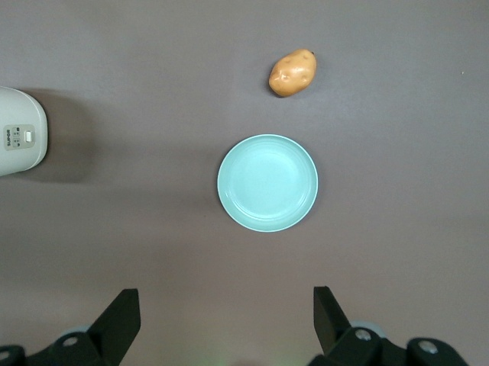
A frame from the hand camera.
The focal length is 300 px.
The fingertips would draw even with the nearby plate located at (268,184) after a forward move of 44 centimeters.
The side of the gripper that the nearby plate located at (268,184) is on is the right.
